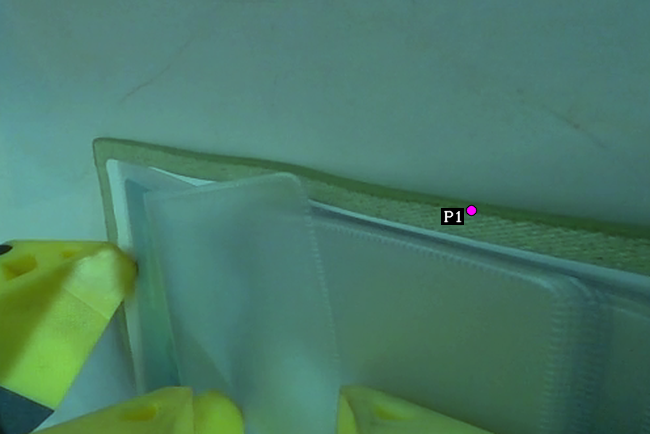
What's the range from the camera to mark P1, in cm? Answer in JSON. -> {"result_cm": 8.1}
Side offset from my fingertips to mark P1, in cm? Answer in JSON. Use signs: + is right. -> {"right_cm": 3.2}
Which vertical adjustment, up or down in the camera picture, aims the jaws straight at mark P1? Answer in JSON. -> {"result": "up"}
